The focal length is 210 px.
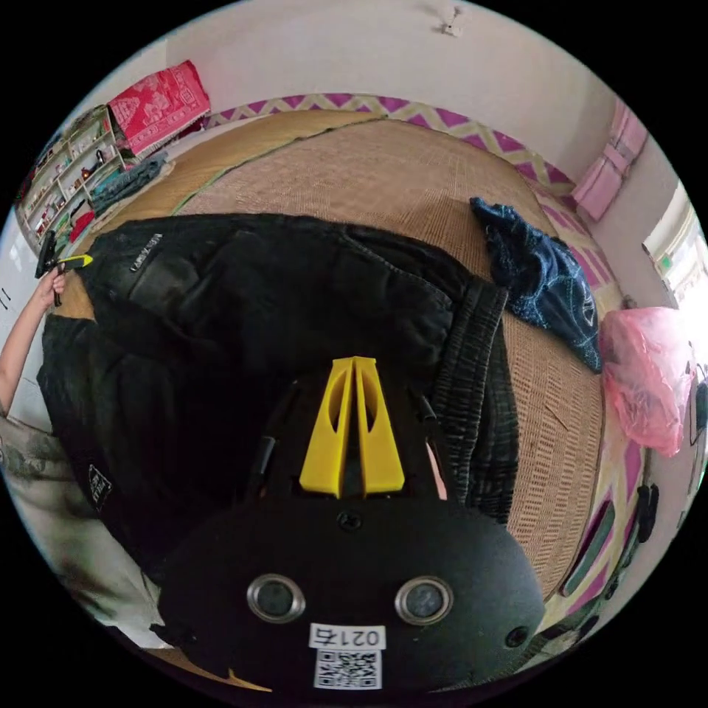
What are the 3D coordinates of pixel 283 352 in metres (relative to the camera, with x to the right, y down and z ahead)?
(-0.061, -0.006, 0.169)

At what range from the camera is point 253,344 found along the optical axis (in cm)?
16.8

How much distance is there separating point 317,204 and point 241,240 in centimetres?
13.3

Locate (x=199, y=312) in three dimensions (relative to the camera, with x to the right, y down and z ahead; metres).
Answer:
(-0.161, -0.048, 0.176)

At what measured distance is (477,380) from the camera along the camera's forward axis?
158 millimetres

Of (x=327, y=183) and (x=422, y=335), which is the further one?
(x=327, y=183)

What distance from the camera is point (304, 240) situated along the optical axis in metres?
0.219

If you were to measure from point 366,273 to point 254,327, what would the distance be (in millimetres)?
118

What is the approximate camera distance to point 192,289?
18.4cm

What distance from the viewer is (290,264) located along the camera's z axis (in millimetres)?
204

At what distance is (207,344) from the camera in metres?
0.165

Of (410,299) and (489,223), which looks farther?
(489,223)

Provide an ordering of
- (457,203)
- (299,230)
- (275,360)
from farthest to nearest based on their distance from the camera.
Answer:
(457,203), (299,230), (275,360)

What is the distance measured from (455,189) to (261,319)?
0.503m

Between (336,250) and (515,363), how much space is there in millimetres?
248

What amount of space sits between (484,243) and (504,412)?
0.891ft

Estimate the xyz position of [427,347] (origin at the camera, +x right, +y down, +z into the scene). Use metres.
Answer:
(0.060, -0.010, 0.171)

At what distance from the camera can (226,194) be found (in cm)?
28.1

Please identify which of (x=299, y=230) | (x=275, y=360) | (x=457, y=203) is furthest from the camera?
(x=457, y=203)

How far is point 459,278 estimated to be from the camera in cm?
20.2

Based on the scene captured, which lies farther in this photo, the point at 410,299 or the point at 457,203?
the point at 457,203

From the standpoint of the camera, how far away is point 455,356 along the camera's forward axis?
168 mm

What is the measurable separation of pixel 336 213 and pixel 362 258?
0.126m
